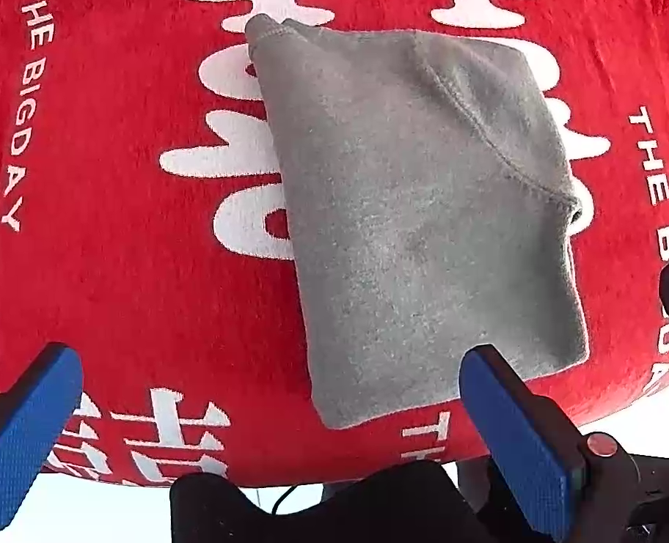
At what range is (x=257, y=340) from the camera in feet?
1.093

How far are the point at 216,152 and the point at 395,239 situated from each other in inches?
6.37

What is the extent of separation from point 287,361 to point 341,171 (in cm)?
14.5

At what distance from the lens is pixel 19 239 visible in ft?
1.121

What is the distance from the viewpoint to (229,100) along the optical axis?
0.351 meters

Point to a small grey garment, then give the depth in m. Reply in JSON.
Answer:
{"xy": [419, 200], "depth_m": 0.291}

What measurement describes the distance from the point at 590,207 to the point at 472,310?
171 millimetres

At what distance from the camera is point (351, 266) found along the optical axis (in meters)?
0.281

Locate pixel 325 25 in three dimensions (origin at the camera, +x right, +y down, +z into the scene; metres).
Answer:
(-0.003, -0.221, 0.370)

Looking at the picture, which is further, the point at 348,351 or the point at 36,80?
the point at 36,80

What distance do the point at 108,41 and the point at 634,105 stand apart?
0.549 metres

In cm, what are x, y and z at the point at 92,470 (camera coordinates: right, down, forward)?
(-22.1, 20.0, 36.4)

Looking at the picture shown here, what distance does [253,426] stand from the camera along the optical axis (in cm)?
33.9

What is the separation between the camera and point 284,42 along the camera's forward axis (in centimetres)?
30.5

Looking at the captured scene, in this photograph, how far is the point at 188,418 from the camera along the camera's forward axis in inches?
13.16

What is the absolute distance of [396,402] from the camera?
0.940ft
